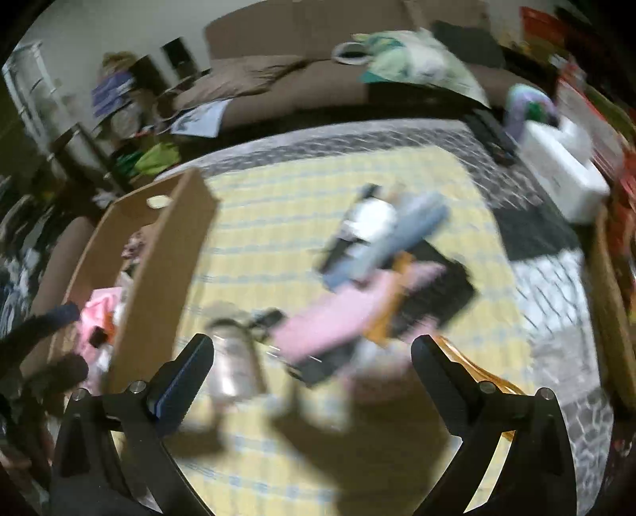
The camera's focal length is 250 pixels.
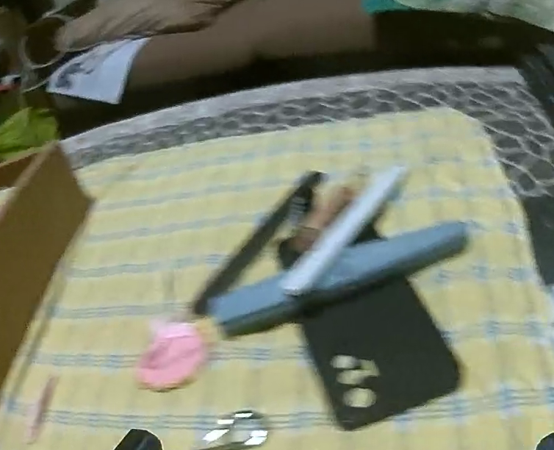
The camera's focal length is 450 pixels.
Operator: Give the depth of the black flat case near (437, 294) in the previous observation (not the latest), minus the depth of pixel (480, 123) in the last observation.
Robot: -204mm
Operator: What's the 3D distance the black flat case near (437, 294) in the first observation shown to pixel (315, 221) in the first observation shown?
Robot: 179mm
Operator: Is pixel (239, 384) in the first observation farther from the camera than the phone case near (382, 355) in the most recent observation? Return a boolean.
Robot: False
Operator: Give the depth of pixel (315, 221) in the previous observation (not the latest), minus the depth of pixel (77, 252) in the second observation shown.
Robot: -99mm
